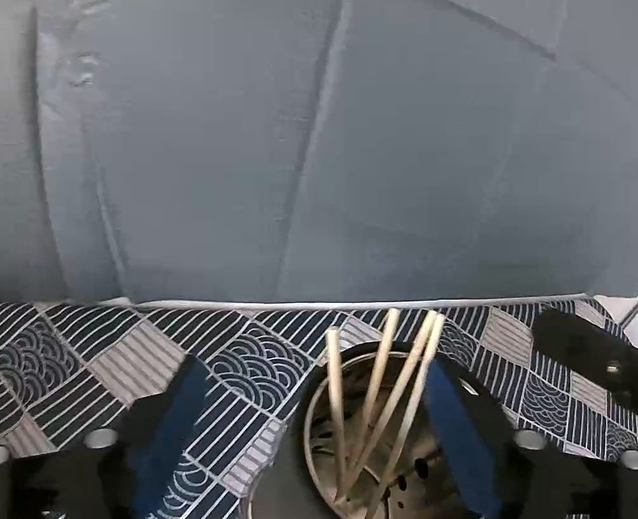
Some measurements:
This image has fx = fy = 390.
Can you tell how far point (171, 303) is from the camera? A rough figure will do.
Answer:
The depth is 368 millimeters.
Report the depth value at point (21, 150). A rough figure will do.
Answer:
Approximately 220 millimeters.
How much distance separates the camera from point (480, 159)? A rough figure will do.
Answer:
The camera is 318 millimeters from point (480, 159).
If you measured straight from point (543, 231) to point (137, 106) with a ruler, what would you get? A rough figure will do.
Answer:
Just about 434 millimeters.
